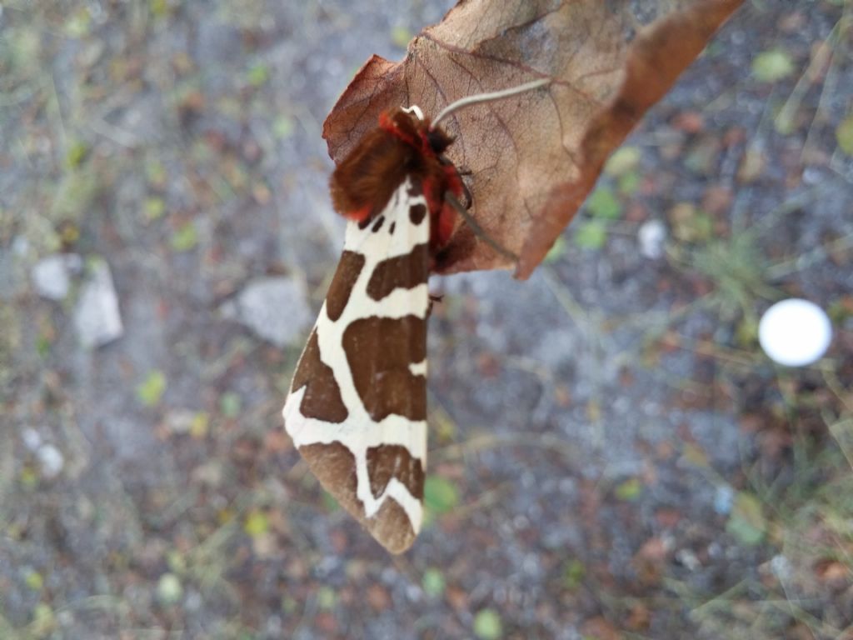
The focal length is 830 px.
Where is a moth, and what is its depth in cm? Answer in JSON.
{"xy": [378, 327], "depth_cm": 6.6}
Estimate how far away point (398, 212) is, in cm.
6.2
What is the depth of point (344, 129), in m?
0.07
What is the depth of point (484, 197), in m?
0.06
